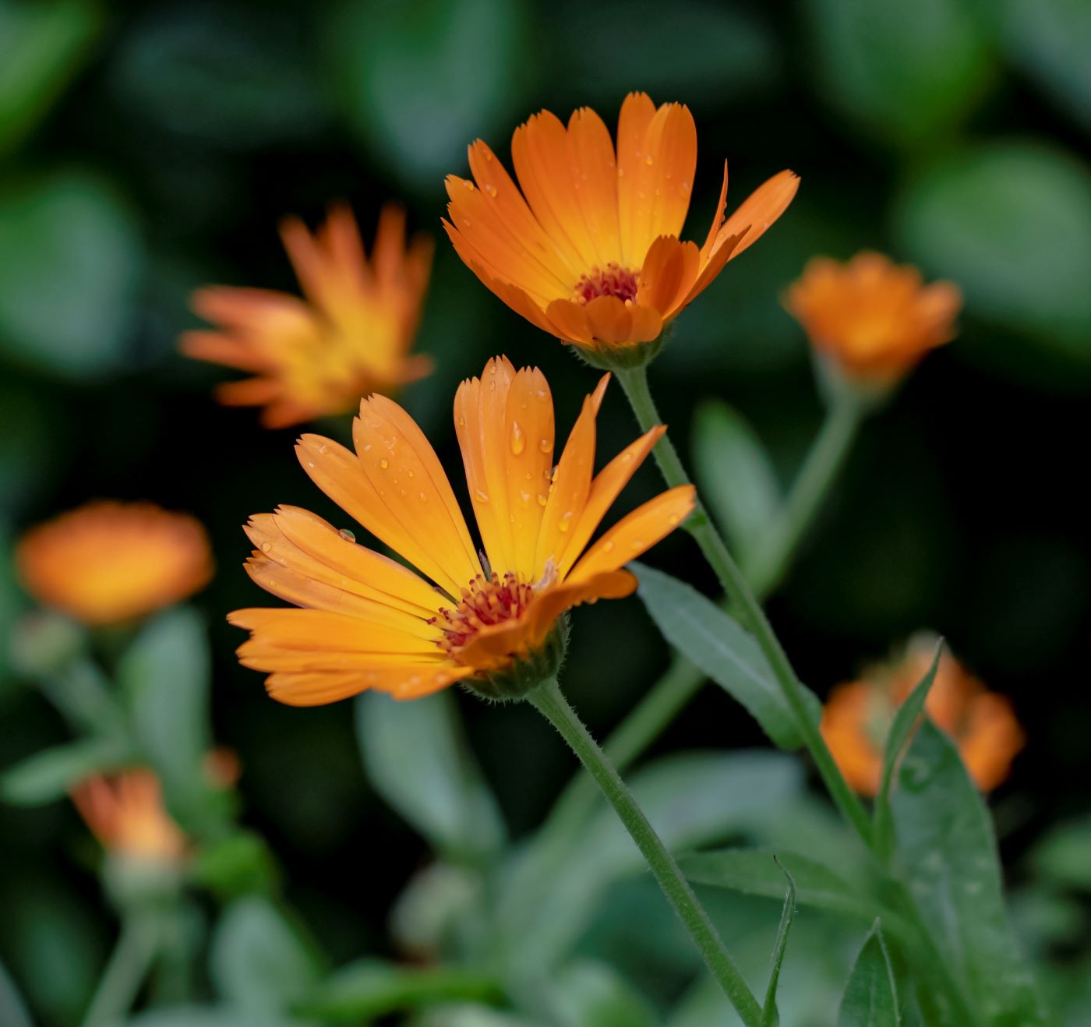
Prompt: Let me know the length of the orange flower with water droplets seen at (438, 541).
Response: 53 millimetres

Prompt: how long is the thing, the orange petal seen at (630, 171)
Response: 21 millimetres

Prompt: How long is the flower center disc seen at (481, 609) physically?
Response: 13 millimetres

